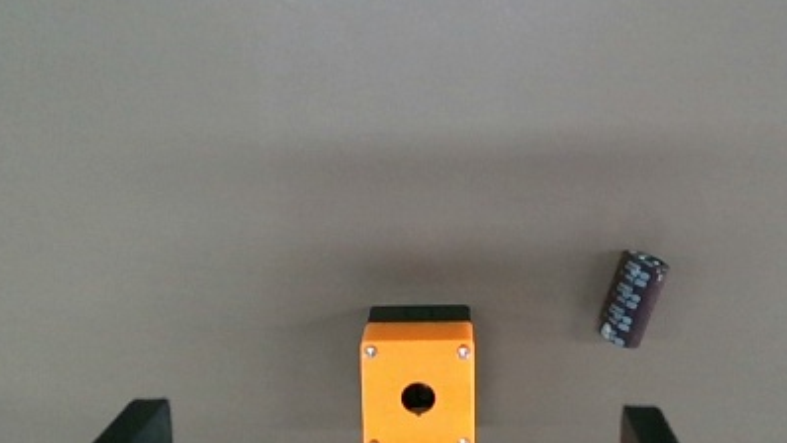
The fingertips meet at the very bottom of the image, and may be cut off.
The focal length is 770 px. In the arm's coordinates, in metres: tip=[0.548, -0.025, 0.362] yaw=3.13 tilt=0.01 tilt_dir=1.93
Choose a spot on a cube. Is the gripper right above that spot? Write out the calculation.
Cube: pixel (418, 392)
Where the gripper would land: (430, 164)
Error right in the picture: about -0.010 m
Error up in the picture: about -0.149 m
Picture right, in the arm's axes = (cos(yaw), sin(yaw)) = (cos(3.13), sin(3.13)) = (-1.000, 0.012)
Picture up, in the arm's axes = (-sin(yaw), cos(yaw)) = (-0.012, -1.000)
Move = error right * picture right + error up * picture up = -0.010 * (-1.000, 0.012) + (-0.149) * (-0.012, -1.000) = (0.012, 0.149) m
Goal = tip + move = (0.548, -0.025) + (0.012, 0.149) = (0.560, 0.124) m
Distance to move = sqrt(0.012^2 + 0.149^2) = 0.149 m
Lined up (within 0.02 m)? 0.149 >= 0.02, so no
